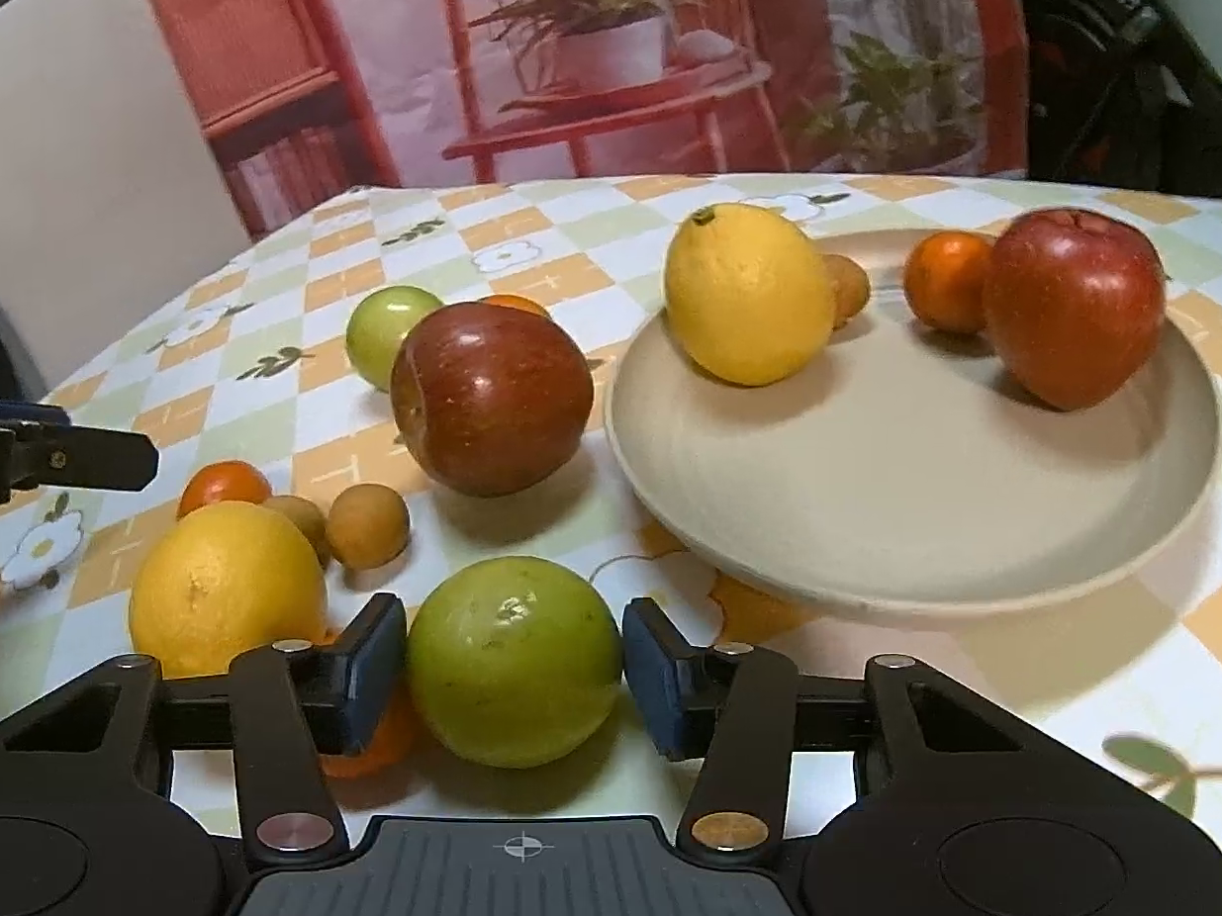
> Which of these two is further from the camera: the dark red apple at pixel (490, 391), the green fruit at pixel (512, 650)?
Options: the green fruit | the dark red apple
the dark red apple
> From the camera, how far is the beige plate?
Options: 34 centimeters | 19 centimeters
19 centimeters
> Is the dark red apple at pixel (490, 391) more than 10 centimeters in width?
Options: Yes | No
No
